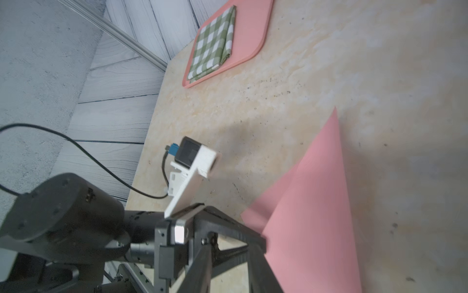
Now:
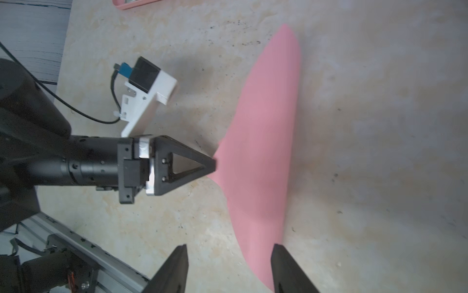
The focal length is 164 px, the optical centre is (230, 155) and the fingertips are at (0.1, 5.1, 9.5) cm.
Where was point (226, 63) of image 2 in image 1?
[260, 113]
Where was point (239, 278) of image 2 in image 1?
out of view
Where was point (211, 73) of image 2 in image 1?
[248, 123]
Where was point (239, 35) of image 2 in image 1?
[271, 89]
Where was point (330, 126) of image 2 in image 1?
[378, 165]
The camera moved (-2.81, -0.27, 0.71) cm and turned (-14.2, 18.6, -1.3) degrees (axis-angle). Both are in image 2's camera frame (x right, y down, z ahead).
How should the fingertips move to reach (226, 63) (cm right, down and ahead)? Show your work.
Match in image 1: (260, 113)
Lens distortion: small
With the camera's turn undone = (260, 113) rotated by (14.2, -18.6, 1.3) degrees = (208, 66)
Shift in x = 208 - 226 = -18 px
Pixels from centre = 208 - 230 = -22 px
Depth = (focal length · move right - pixels from centre · move ahead) / shift = (164 · (-2.81) - (-22) · 0.71) / (-18) = (-460.84 - (-15.62)) / (-18) = -445.22 / (-18) = 24.7 cm
Right of the camera ≈ -0.7 cm
Down from the camera ≈ -12.9 cm
Offset = (right, down, depth) - fingertips = (-0.7, -12.9, 24.7) - (0.1, 5.1, 9.5) = (-0.8, -18.0, 15.2) cm
Between the fingers? no
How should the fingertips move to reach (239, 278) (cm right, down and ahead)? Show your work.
Match in image 1: out of view, so can't triangulate
Depth ≈ 21.2 cm
Right of the camera ≈ 1.1 cm
Down from the camera ≈ 14.8 cm
Offset = (right, down, depth) - fingertips = (1.1, 14.8, 21.2) - (0.1, 5.1, 9.5) = (1.0, 9.7, 11.7) cm
Between the fingers? no
